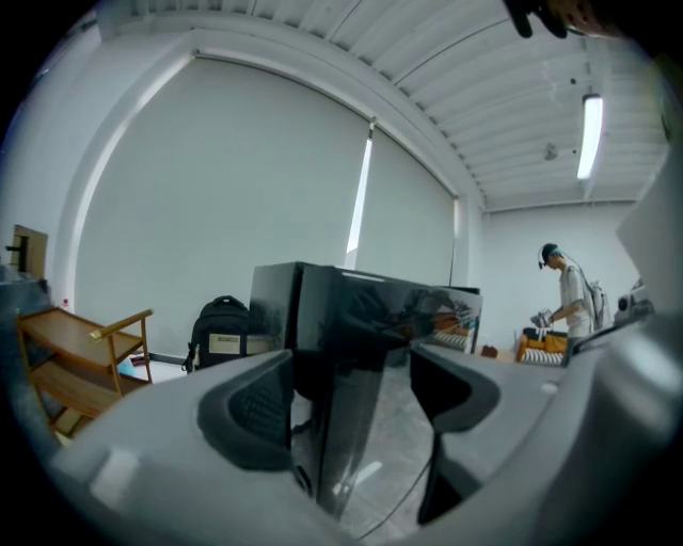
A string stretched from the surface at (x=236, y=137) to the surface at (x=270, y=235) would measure 618 mm.
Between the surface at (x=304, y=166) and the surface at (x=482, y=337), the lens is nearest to the surface at (x=304, y=166).
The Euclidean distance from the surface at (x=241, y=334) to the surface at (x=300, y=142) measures 1131 mm.
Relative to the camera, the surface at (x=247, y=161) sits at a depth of 695 mm.
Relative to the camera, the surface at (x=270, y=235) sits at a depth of 809 mm.
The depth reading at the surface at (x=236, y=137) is 637 mm.
